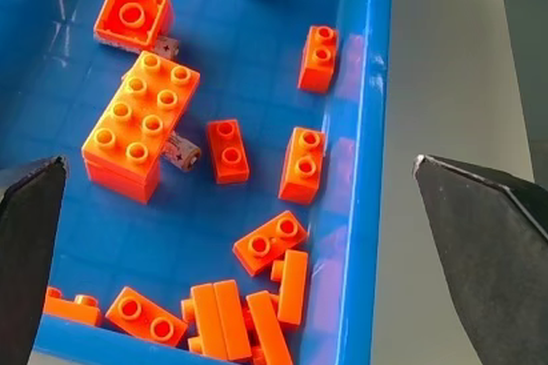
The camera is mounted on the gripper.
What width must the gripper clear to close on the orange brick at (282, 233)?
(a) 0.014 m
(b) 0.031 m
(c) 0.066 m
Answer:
(a)
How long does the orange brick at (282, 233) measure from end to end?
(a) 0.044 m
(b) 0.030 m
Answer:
(b)
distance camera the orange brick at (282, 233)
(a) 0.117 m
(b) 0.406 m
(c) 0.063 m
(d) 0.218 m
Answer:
(d)
